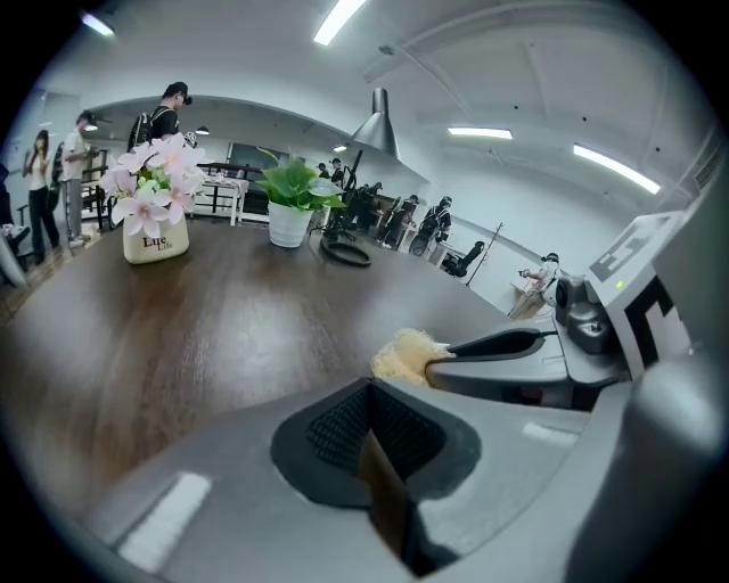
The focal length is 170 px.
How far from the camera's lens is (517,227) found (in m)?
2.624

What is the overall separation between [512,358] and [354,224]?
11.849ft

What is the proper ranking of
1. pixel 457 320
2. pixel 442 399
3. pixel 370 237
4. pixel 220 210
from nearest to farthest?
pixel 442 399 → pixel 457 320 → pixel 220 210 → pixel 370 237

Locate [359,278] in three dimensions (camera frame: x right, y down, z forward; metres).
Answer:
(-0.015, -0.037, 0.367)

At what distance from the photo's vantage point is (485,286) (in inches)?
127.71

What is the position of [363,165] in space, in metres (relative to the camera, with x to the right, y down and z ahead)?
(-0.061, -3.350, 3.828)

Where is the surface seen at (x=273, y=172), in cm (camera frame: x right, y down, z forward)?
(-17.0, -22.7, 25.5)

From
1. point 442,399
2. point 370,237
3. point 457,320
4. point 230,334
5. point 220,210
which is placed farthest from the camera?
point 370,237

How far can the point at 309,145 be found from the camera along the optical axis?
324.6 centimetres

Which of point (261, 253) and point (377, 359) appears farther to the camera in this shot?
point (261, 253)

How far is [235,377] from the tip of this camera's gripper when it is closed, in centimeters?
11.6

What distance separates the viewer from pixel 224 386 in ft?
0.338

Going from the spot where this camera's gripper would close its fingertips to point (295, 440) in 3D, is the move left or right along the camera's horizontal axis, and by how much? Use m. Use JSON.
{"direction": "left", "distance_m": 0.032}

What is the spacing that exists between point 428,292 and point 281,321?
376mm

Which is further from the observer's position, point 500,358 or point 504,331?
point 504,331

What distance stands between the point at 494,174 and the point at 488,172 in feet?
0.576

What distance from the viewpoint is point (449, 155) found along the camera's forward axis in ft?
11.432

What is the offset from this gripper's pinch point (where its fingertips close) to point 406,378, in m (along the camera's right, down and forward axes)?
(0.023, 0.012, 0.016)

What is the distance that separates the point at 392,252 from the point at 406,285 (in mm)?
334

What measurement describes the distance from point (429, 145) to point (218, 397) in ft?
17.152

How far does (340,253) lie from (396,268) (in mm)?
187

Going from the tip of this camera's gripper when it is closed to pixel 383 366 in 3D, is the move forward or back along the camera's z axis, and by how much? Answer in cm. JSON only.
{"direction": "forward", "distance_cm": 2.3}

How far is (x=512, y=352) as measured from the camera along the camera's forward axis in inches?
4.36

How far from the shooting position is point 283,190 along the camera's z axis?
0.944ft

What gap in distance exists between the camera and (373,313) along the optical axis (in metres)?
0.268

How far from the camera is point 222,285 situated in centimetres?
19.5

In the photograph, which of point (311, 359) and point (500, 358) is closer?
point (500, 358)
